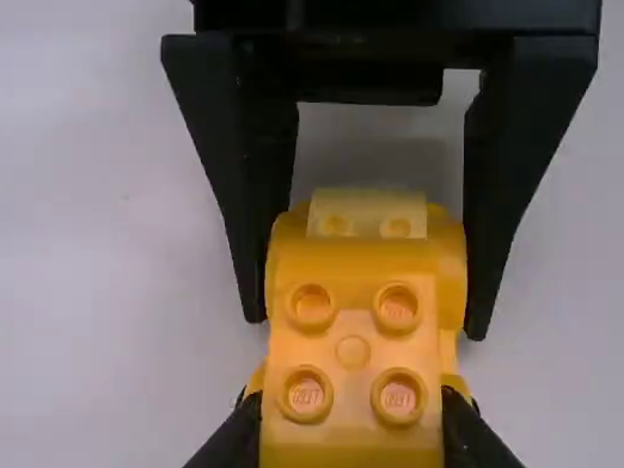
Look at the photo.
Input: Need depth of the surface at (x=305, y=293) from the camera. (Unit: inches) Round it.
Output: 4
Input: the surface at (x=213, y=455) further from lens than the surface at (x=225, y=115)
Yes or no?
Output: no
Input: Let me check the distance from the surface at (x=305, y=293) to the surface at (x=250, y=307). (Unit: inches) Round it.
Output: 2
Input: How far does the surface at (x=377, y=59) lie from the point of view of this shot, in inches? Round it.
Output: 5
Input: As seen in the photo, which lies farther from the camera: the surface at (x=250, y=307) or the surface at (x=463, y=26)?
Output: surface at (x=250, y=307)
